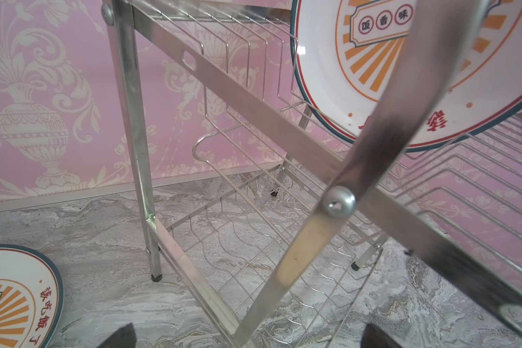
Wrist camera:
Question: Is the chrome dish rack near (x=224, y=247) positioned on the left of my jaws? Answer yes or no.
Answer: Yes.

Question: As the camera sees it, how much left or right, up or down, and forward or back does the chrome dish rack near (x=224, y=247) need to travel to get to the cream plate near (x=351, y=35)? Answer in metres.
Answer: Right 0.14 m; up 0.23 m; back 0.22 m.

